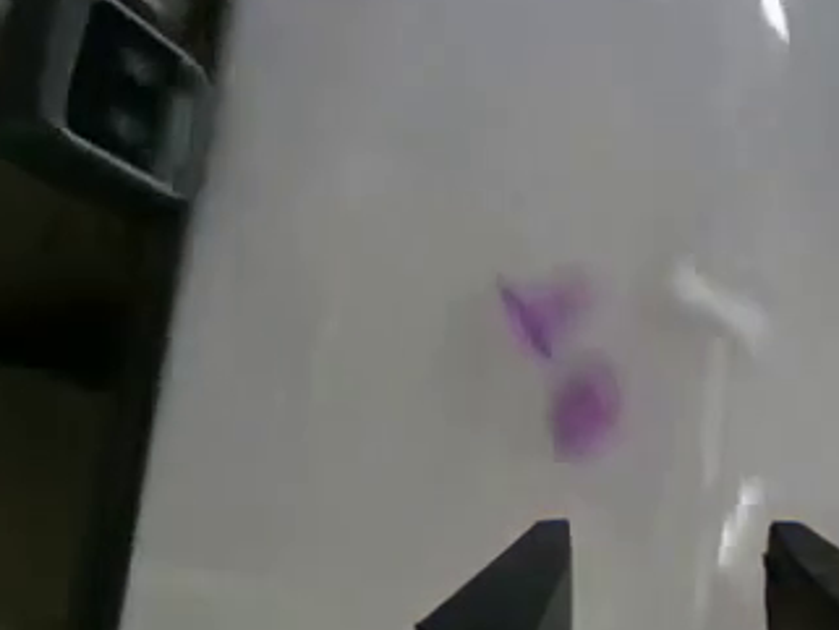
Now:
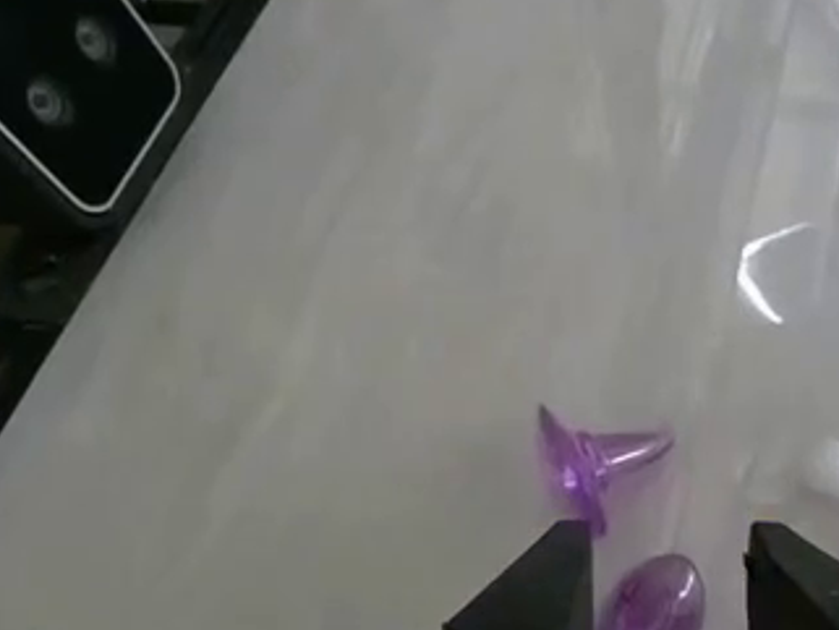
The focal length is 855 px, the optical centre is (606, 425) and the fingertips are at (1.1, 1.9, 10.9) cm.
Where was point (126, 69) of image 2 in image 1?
[170, 82]
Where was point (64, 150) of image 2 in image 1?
[144, 155]
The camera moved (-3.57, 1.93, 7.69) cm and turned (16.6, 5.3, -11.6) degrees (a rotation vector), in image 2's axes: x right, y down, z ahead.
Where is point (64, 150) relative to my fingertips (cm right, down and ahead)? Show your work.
Match in image 1: (144, 155)
Lens distortion: small
Without the rotation = (144, 155) rotated by (-16.6, -5.3, 11.6) degrees = (110, 310)
Shift in y = 310 - 150 = 160 px
Pixels from centre = 310 - 425 = -115 px
Depth = (focal length * move down - pixels from centre * move ahead) / shift = (855 * 1.93 - (-115) * 7.69) / 160 = (1650.15 - (-884.35)) / 160 = 2534.5 / 160 = 15.8 cm
Right of the camera ~ -10.2 cm
Down from the camera ~ -5.1 cm
Offset = (right, down, depth) - fingertips = (-10.2, -5.1, 15.8) - (1.1, 1.9, 10.9) = (-11.3, -7.0, 4.9) cm
Is that point where the fingertips would close? no
